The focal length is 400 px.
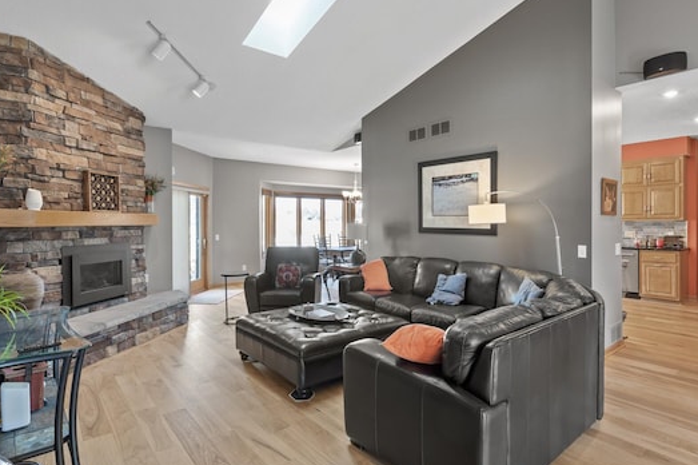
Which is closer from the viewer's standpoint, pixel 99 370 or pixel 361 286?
pixel 99 370

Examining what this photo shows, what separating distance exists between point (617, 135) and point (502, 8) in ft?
6.22

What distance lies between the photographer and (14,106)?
364cm

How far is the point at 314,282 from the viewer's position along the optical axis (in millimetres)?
4872

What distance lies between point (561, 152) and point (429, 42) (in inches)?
78.5

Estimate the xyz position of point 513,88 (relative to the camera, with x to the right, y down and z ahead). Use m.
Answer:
(1.88, -1.64, 4.60)

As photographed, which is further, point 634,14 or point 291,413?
point 634,14

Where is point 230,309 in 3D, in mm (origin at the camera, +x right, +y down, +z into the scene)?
(-1881, 1215, 6349)

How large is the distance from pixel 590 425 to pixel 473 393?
4.83ft

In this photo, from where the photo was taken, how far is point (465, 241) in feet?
16.8

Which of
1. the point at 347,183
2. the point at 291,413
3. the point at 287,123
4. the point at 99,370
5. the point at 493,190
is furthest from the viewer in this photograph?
the point at 347,183

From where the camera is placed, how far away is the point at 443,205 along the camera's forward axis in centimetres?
535

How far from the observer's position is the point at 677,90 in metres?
4.51

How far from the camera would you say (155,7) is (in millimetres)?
3287

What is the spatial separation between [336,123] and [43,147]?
387 cm

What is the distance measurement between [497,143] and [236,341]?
12.0ft

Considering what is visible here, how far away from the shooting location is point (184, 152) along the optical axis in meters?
7.33

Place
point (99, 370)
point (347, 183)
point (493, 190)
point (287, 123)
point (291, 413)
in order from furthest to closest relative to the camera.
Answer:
point (347, 183)
point (287, 123)
point (493, 190)
point (99, 370)
point (291, 413)

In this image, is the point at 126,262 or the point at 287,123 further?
the point at 287,123

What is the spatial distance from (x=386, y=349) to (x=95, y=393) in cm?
255

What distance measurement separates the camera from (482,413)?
67.4 inches

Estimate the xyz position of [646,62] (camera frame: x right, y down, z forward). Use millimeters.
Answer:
(3102, -1774, 4190)

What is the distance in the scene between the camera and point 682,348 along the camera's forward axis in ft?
14.0
